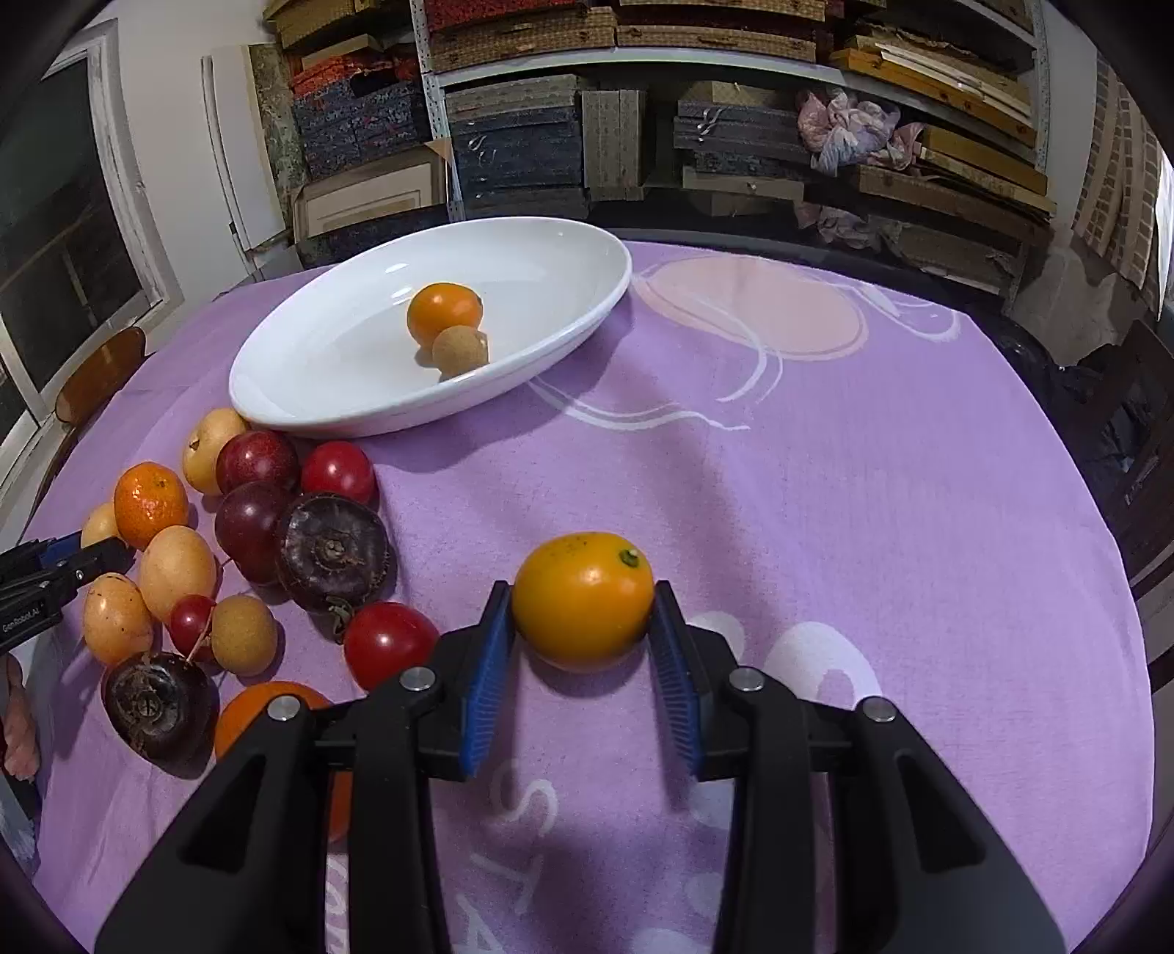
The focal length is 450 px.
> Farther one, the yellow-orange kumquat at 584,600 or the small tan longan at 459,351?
the small tan longan
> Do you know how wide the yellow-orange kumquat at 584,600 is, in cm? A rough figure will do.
4 cm
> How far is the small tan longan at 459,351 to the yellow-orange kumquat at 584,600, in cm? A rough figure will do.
14 cm
